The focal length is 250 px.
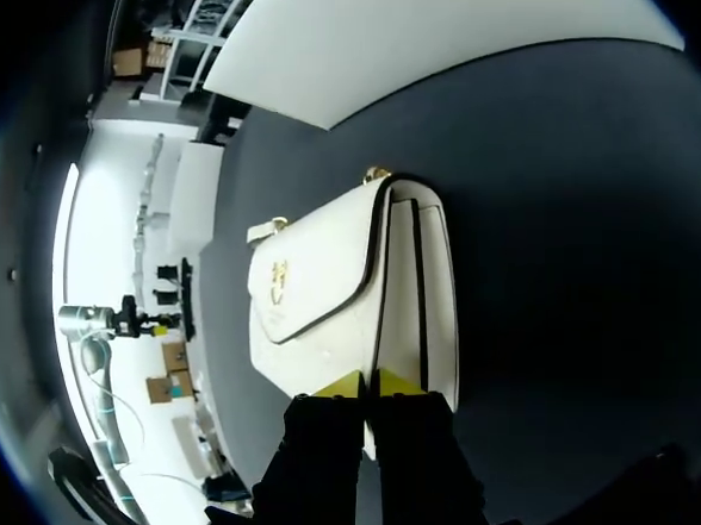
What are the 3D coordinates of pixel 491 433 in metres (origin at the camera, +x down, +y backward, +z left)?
(0.108, -0.113, -0.087)

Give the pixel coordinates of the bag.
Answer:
[332, 288]

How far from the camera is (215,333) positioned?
0.637 meters

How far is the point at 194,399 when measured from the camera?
2.326 metres

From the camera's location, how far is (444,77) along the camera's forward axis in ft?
0.493

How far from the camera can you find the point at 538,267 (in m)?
0.108

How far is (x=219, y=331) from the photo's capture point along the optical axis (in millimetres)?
585

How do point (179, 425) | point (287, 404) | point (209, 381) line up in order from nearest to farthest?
1. point (287, 404)
2. point (209, 381)
3. point (179, 425)

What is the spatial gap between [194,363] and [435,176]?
2.846 meters

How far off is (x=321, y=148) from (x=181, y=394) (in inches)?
120.43

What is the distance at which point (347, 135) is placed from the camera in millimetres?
232

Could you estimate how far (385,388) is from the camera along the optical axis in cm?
9.0

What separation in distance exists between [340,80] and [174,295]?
2263mm

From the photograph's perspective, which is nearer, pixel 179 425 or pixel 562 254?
pixel 562 254

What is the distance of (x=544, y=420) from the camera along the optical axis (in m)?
0.091

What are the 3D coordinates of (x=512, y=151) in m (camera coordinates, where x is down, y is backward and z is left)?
(-0.068, -0.118, -0.094)

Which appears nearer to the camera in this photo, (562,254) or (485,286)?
(562,254)

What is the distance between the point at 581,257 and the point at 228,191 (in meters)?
0.668
